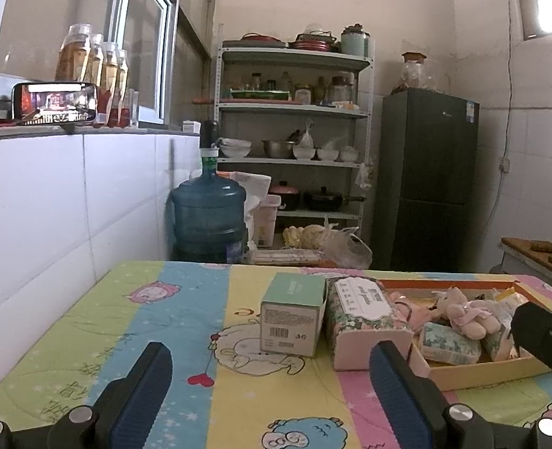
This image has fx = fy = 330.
- nearer to lens (the point at (76, 372) / the point at (164, 63)): The point at (76, 372)
- the point at (234, 23) or the point at (89, 143) farther away: The point at (234, 23)
- the point at (286, 90) depth (from camera): 223cm
- sensor-to-point at (515, 153) distance: 169cm
- lens-to-point at (459, 394) distance: 28cm
- distance from the point at (89, 143) to the point at (515, 153): 222cm
